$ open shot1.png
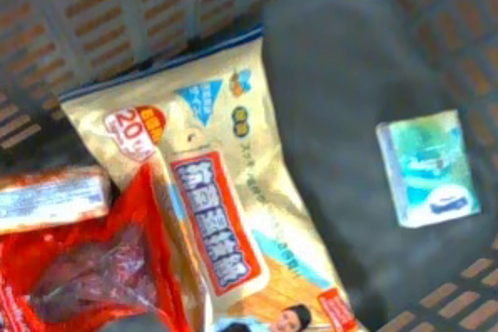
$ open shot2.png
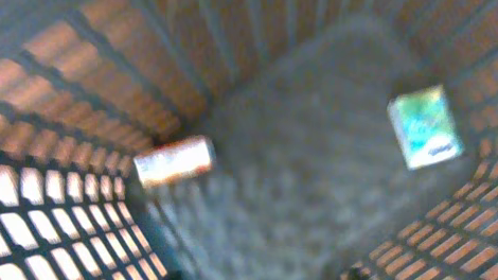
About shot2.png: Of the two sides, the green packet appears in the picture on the right.
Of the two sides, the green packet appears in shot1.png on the right.
